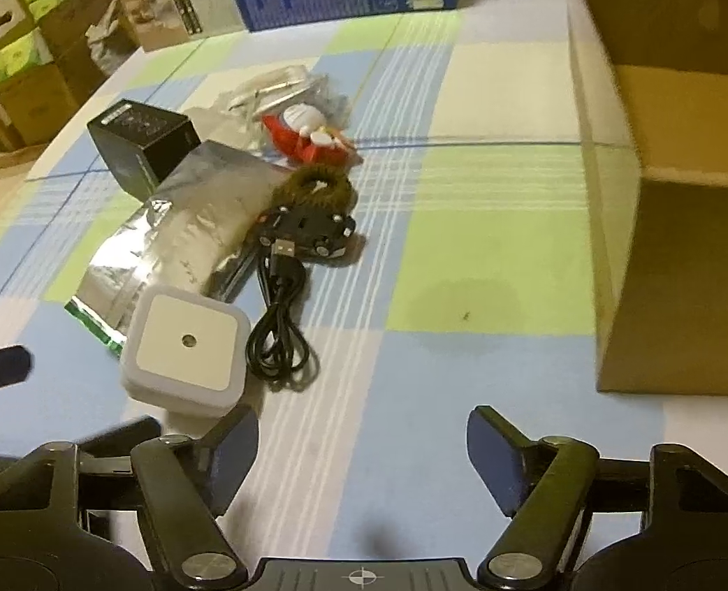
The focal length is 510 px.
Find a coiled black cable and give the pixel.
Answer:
(283,324)

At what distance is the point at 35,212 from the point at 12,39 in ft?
3.705

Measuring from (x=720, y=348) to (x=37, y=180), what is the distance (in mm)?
656

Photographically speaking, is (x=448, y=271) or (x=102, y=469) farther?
(x=448, y=271)

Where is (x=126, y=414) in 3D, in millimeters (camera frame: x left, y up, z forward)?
(142, -72, 286)

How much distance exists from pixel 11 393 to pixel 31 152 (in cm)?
124.3

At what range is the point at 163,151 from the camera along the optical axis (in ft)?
1.143

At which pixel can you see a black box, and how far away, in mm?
(147,144), 338 mm

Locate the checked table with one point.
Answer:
(502, 241)

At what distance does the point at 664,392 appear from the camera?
0.720 feet

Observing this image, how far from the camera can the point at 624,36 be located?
380 mm

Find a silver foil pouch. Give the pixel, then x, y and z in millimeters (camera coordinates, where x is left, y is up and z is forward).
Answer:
(168, 241), at (121, 33, 309)

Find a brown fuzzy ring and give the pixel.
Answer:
[317, 190]

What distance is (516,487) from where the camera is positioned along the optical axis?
0.099 metres

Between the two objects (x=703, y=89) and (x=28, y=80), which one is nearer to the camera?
(x=703, y=89)

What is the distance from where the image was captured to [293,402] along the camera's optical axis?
27.0cm

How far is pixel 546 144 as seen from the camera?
361mm

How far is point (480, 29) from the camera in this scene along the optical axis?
19.66 inches

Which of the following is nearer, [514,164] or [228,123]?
[514,164]

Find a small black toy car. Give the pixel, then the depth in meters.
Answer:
(307, 228), 0.326 meters

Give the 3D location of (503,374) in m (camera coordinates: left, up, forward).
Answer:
(-0.069, -0.039, 0.253)

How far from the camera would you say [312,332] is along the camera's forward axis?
0.298 meters

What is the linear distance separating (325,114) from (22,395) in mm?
322
